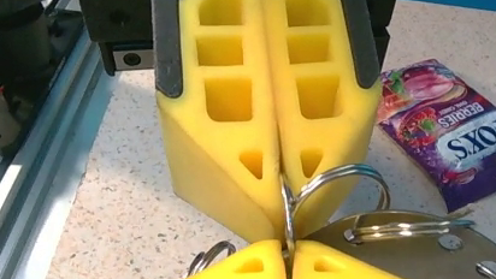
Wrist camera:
Prompt: How close are the fingertips to the purple snack wrapper located at (458, 135), distance-wise (cm)? Digits only.
Response: 36.0

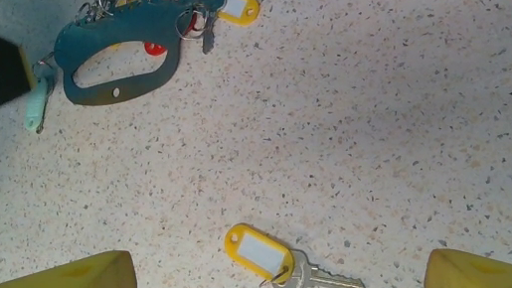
Prompt: How close are the fingertips to the yellow tag located at (287, 263), distance-wise (cm)? Digits only.
Response: 14.1

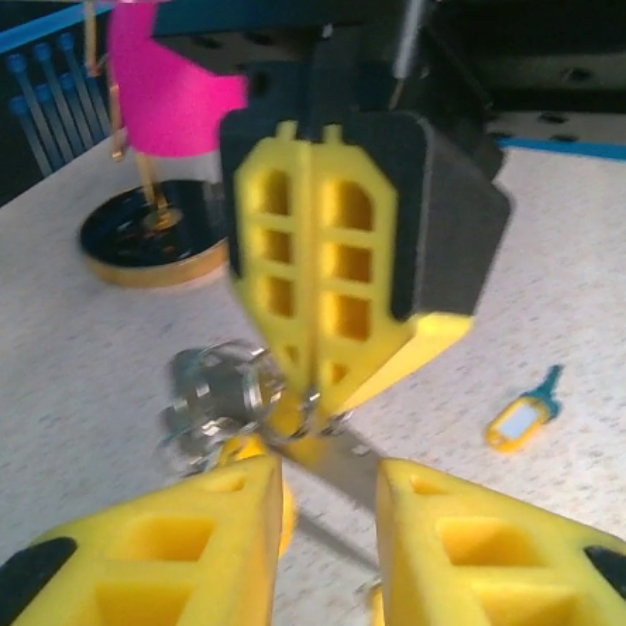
Prompt: How close are the fingertips to the silver blade located at (343, 468), distance-wise (cm)? Digits only.
Response: 4.5

